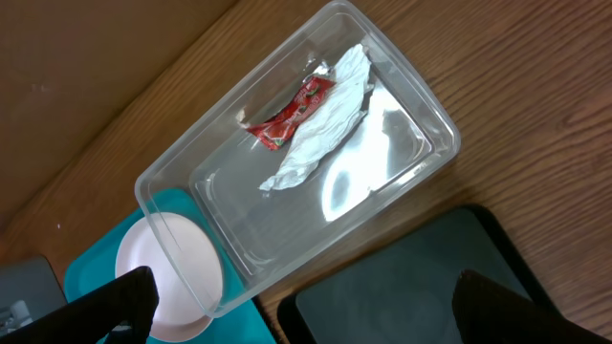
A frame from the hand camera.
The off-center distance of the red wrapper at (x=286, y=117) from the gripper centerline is 2.2 cm left.
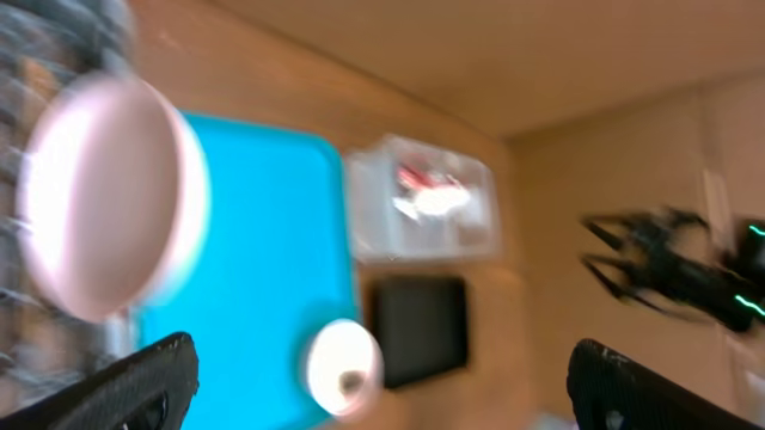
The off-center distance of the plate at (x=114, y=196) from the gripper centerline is 21.4 cm left.
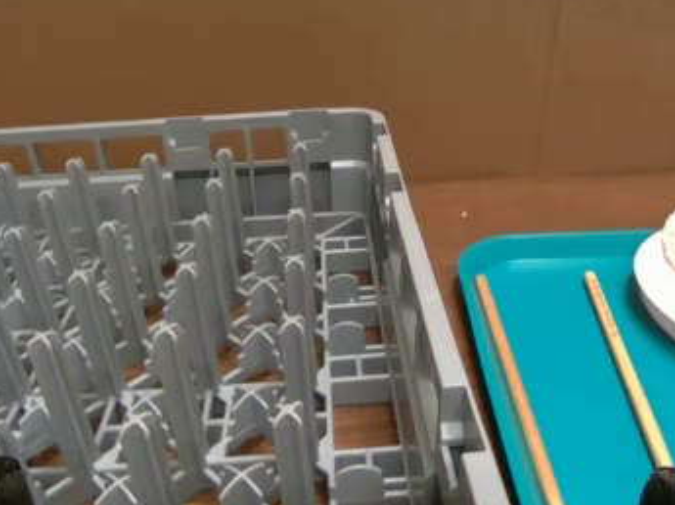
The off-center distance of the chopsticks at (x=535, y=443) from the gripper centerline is 10.0 cm right.
